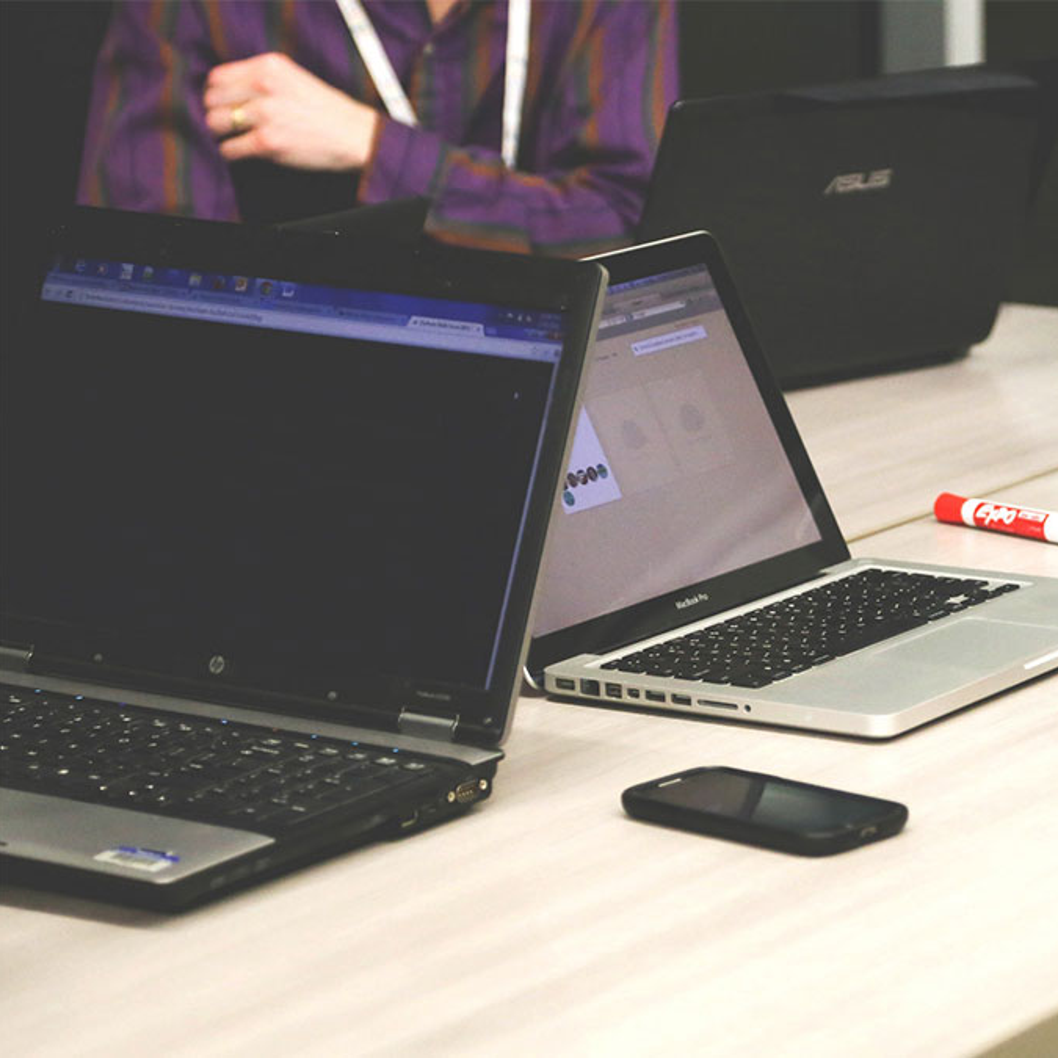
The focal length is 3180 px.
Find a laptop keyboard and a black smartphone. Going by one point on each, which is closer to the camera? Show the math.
Laptop keyboard: pixel (812, 629), depth: about 165.9 cm
Black smartphone: pixel (767, 812), depth: about 143.9 cm
Compare the depths: 143.9 < 165.9
Closer: black smartphone
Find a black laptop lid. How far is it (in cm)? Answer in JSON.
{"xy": [862, 207], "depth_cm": 223.2}
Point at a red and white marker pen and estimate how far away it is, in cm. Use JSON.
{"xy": [1049, 525], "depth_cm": 184.3}
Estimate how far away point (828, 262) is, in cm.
223.3
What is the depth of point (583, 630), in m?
1.64
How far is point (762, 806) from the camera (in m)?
1.45
